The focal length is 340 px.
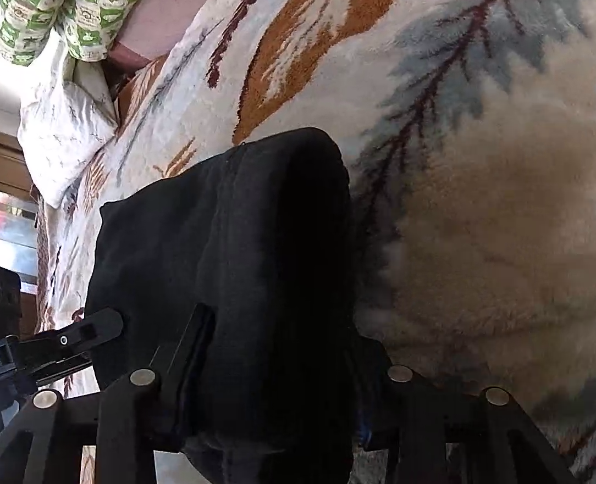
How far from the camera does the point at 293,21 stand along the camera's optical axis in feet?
0.651

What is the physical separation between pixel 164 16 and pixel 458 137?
463 millimetres

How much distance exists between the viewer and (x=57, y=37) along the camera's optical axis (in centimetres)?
46.0

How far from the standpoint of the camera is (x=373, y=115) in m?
0.139

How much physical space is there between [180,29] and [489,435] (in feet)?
1.770

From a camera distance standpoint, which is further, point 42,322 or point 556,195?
point 42,322

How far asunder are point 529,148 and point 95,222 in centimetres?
51.1

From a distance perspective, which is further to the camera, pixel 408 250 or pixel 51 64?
pixel 51 64

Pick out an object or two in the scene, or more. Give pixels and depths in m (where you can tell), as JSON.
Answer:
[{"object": "white pillow", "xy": [66, 121], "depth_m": 0.457}, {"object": "pants", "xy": [236, 264]}]

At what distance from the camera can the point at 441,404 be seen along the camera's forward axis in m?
0.069

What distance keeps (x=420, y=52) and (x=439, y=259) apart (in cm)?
8.9

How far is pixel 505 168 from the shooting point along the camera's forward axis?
3.70 inches

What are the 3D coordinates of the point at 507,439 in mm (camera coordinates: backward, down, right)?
(-56, 45, 48)

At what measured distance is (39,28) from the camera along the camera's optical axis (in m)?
0.275

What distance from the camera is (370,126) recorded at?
139mm

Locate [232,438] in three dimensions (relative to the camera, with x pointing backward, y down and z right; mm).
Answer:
(-77, 52, -16)

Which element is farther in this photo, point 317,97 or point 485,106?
point 317,97

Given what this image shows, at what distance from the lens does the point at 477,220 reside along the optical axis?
0.323 ft
